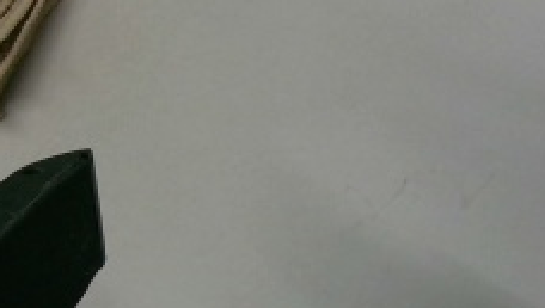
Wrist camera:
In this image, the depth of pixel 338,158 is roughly 16.8 centimetres.
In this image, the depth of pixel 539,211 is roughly 14.2 centimetres.
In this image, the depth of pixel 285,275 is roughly 14.8 centimetres.
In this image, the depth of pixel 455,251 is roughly 14.1 centimetres.
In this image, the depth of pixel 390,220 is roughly 15.1 centimetres.
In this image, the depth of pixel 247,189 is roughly 16.9 centimetres.
